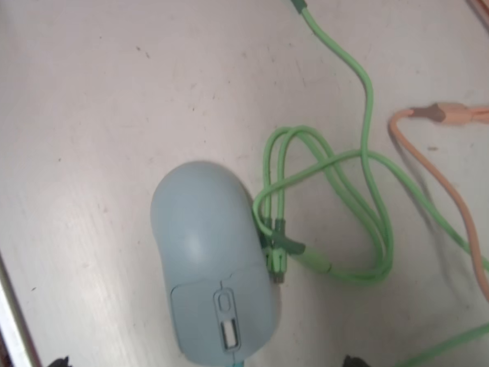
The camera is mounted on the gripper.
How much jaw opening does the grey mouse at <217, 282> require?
roughly 57 millimeters
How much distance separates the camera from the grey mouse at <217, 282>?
I'd estimate 143 millimeters.
